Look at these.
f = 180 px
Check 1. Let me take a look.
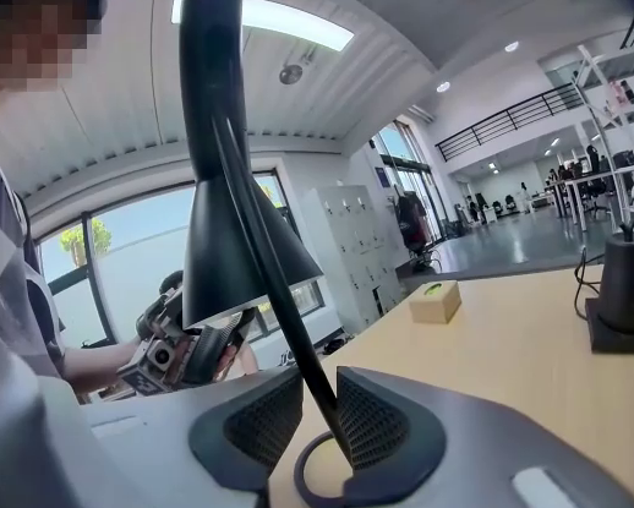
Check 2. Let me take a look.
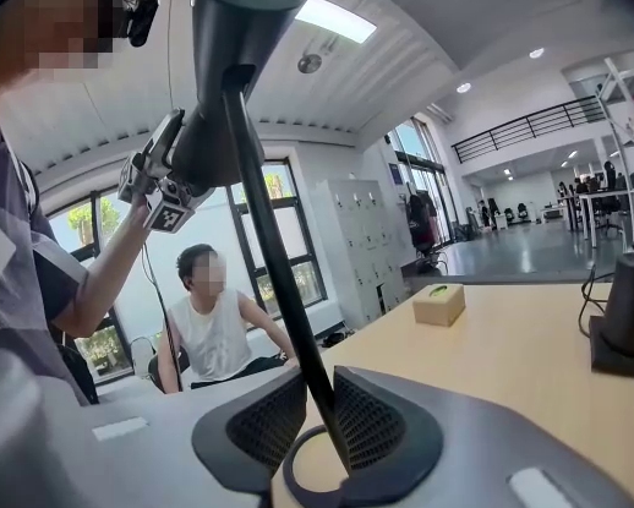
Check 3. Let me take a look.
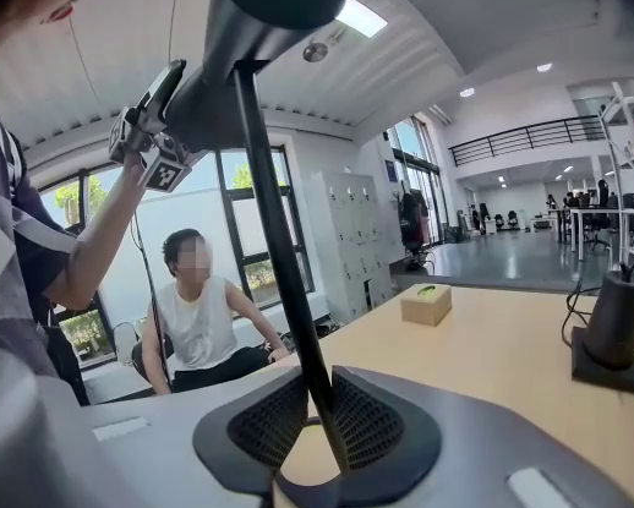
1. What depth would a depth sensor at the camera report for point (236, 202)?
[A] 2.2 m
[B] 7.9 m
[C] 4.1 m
A
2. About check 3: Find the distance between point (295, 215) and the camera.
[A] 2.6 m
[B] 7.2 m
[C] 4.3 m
A
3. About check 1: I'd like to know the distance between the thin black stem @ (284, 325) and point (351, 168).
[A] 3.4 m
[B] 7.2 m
A
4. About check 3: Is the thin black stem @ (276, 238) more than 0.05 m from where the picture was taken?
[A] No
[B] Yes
B
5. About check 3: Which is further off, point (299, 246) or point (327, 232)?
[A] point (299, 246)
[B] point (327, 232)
A
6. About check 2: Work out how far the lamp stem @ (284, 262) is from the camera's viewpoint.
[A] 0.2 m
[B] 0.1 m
B
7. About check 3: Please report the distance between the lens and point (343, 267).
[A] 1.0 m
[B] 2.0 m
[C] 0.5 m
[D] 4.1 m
B
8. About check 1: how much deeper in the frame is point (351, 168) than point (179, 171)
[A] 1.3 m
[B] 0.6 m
A
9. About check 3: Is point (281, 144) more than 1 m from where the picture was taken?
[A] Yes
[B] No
A
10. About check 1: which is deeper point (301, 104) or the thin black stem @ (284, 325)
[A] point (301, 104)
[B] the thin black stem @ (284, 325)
A
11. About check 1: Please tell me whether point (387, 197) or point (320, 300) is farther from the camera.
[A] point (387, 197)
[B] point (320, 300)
A
